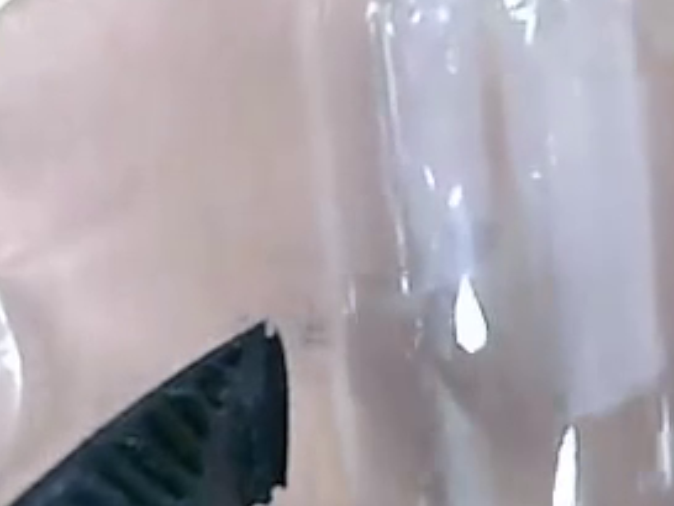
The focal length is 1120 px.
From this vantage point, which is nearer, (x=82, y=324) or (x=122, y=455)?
(x=122, y=455)

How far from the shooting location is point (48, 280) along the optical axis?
144 millimetres

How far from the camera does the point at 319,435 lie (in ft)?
0.480

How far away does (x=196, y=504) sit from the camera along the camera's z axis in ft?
0.336

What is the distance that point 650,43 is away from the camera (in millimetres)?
143

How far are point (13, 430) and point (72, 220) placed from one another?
1.08 inches

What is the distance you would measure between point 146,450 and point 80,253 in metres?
0.042

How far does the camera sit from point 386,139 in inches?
5.51

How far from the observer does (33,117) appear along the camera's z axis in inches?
5.58

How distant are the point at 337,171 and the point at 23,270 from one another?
4.1cm

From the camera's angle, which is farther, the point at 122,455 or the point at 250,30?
the point at 250,30

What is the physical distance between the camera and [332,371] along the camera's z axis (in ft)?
0.478

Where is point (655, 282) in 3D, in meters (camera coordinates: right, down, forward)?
(0.042, 0.004, 0.146)

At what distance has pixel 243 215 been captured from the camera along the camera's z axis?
0.471 feet

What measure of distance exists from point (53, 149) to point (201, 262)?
0.92 inches

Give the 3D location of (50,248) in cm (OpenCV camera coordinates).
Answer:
(-3.6, -0.1, 14.3)

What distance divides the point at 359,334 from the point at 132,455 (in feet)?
0.145

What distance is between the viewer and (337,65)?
14.1cm

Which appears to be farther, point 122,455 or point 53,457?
point 53,457

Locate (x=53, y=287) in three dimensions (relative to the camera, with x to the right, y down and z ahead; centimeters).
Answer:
(-3.6, 0.4, 14.4)

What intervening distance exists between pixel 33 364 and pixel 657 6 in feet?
0.302
